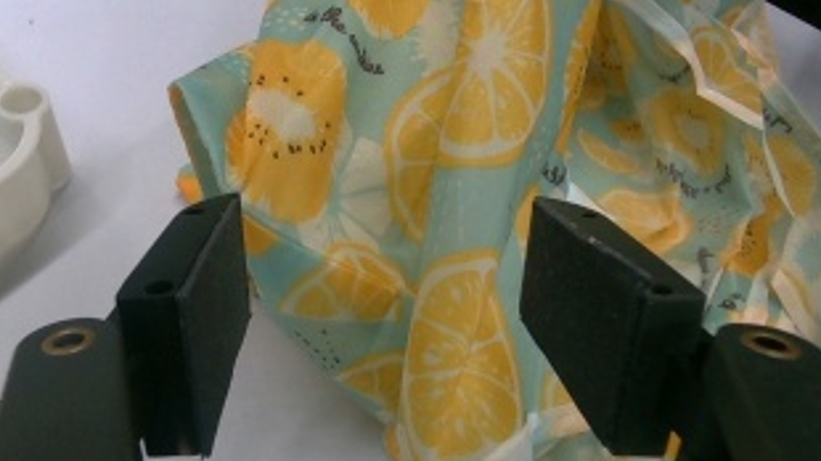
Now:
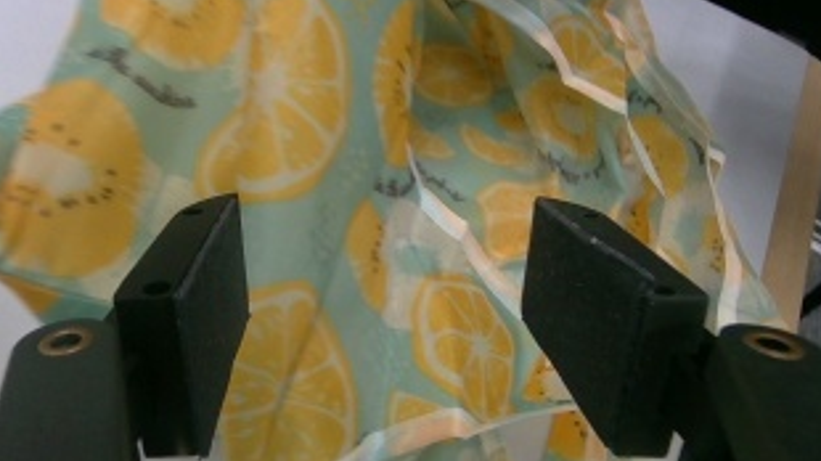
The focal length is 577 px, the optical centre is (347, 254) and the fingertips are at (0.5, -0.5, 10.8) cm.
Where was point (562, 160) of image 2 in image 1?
[684, 172]
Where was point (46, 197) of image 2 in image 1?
[277, 139]
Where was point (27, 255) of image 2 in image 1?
[257, 193]
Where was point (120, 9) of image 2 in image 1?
out of view
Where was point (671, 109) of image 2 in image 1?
[804, 130]
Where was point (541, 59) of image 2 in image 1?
[664, 71]
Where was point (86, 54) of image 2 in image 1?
[292, 12]
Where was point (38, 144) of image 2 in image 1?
[268, 89]
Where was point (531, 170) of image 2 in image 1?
[647, 180]
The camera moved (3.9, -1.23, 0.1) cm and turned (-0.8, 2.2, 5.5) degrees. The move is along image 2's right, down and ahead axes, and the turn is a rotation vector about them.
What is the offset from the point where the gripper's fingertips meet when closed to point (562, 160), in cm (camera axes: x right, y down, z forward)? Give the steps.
Match in image 1: (684, 172)
Lens distortion: small
With the camera's turn undone = (684, 172) rotated by (0.8, -2.2, -5.5) degrees = (646, 135)
Parallax in x = 646 - 562 = 84 px
Pixels from centre = 646 - 347 = 299 px
Depth = (focal length * move right - pixels from centre * move ahead) / parallax = (577 * 3.9 - 299 * 0.1) / 84 = (2250.3 - 29.9) / 84 = 2220.4 / 84 = 26.4 cm
Right of the camera = (x - centre x) * depth / focal length = (562 - 347) * 26.4 / 577 = 9.8 cm
Down from the camera = (y - centre y) * depth / focal length = (160 - 254) * 26.4 / 577 = -4.3 cm
Offset = (right, down, depth) - fingertips = (9.8, -4.3, 26.4) - (0.5, -0.5, 10.8) = (9.3, -3.8, 15.6) cm
Between the fingers? no
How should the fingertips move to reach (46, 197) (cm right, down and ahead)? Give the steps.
Match in image 1: (277, 139)
Lens distortion: small
With the camera's turn undone = (277, 139) rotated by (0.8, -2.2, -5.5) degrees = (243, 138)
Parallax in x = 243 - 46 = 197 px
Pixels from centre = 243 - 347 = -104 px
Depth = (focal length * move right - pixels from centre * move ahead) / parallax = (577 * 3.9 - (-104) * 0.1) / 197 = (2250.3 - (-10.4)) / 197 = 2260.7 / 197 = 11.5 cm
Right of the camera = (x - centre x) * depth / focal length = (46 - 347) * 11.5 / 577 = -6.0 cm
Down from the camera = (y - centre y) * depth / focal length = (197 - 254) * 11.5 / 577 = -1.1 cm
Offset = (right, down, depth) - fingertips = (-6.0, -1.1, 11.5) - (0.5, -0.5, 10.8) = (-6.5, -0.6, 0.7) cm
Between the fingers? no
